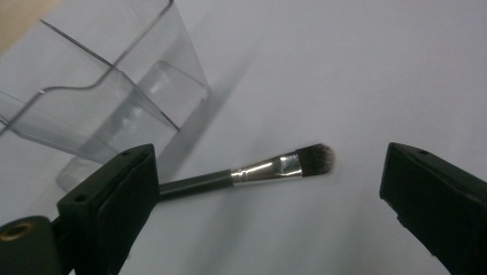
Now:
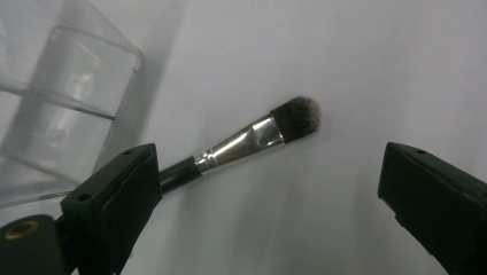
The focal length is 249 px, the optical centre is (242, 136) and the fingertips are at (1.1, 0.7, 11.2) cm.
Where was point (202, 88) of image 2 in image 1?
[248, 122]
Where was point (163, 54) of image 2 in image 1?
[226, 93]
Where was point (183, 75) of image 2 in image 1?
[236, 110]
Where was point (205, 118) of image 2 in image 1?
[246, 144]
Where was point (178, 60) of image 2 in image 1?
[235, 99]
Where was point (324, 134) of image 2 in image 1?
[335, 176]
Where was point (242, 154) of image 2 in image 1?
[268, 176]
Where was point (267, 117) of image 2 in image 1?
[292, 153]
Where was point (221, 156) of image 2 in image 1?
[251, 174]
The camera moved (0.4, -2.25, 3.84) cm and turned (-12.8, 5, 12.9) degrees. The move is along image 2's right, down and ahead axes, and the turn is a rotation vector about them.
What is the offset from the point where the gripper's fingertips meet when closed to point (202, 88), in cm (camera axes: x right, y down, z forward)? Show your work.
In image 1: (248, 122)
Lens distortion: small
Without the rotation = (248, 122) rotated by (12.8, -5, -12.9) degrees = (216, 66)
Shift in y = 66 - 88 = -22 px
Pixels from centre = 66 - 136 = -70 px
Depth = (focal length * move down - pixels from centre * move ahead) / shift = (249 * (-2.25) - (-70) * 3.84) / (-22) = (-560.25 - (-268.8)) / (-22) = -291.45 / (-22) = 13.2 cm
Right of the camera = (x - centre x) * depth / focal length = (202 - 242) * 13.2 / 249 = -2.1 cm
Down from the camera = (y - centre y) * depth / focal length = (88 - 136) * 13.2 / 249 = -2.5 cm
From the fingertips = (right, down, depth) - fingertips = (-2.1, -2.5, 13.2) - (1.1, 0.7, 11.2) = (-3.2, -3.2, 2.0) cm
Is that point where the fingertips would close? no
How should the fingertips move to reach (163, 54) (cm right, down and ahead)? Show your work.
In image 1: (226, 93)
Lens distortion: small
Without the rotation = (226, 93) rotated by (12.8, -5, -12.9) degrees = (186, 40)
Shift in x = 186 - 163 = 23 px
Pixels from centre = 186 - 242 = -56 px
Depth = (focal length * move right - pixels from centre * move ahead) / shift = (249 * 0.4 - (-56) * 3.84) / 23 = (99.6 - (-215.04)) / 23 = 314.64 / 23 = 13.7 cm
Right of the camera = (x - centre x) * depth / focal length = (163 - 242) * 13.7 / 249 = -4.3 cm
Down from the camera = (y - centre y) * depth / focal length = (54 - 136) * 13.7 / 249 = -4.5 cm
From the fingertips = (right, down, depth) - fingertips = (-4.3, -4.5, 13.7) - (1.1, 0.7, 11.2) = (-5.4, -5.2, 2.5) cm
Is that point where the fingertips would close? no
